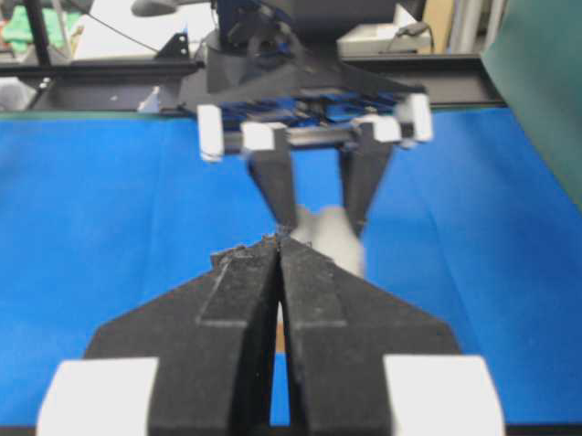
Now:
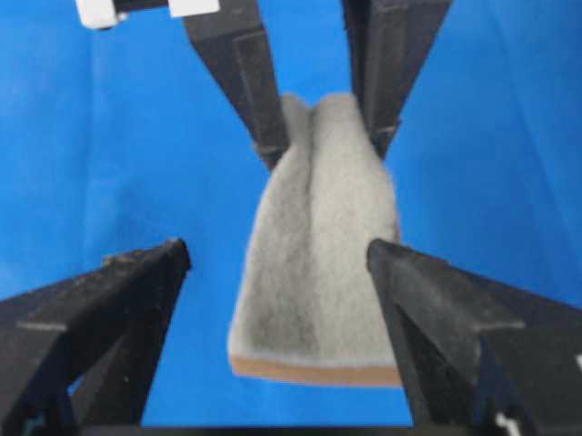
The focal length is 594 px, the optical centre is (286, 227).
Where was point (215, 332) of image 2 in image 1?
hidden
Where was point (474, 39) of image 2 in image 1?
[416, 222]
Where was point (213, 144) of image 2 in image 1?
hidden
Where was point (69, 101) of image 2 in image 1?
[132, 241]
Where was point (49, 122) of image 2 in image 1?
[117, 252]
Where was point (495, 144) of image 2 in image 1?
[429, 282]
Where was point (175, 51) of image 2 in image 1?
[210, 217]
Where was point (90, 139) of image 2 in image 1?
[145, 263]
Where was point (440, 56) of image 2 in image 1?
[393, 230]
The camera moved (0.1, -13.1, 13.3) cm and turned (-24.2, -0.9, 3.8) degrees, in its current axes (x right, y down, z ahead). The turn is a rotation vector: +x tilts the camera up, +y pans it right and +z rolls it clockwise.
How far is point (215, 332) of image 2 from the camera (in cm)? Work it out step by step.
Same point in image 1: hidden, so can't triangulate
Depth ~ 32.5 cm
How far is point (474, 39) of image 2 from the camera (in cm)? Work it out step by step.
Same point in image 1: (416, 222)
Lens distortion: small
With the camera's turn undone = (416, 222) rotated by (24.2, 0.9, -3.8) degrees = (430, -57)
Shift in y = -57 - 39 = -96 px
Pixels from centre = -57 - 227 = -284 px
Depth = (focal length * move down - pixels from centre * move ahead) / shift = (594 * (-13.1) - (-284) * 13.3) / (-96) = (-7781.4 - (-3777.2)) / (-96) = -4004.2 / (-96) = 41.7 cm
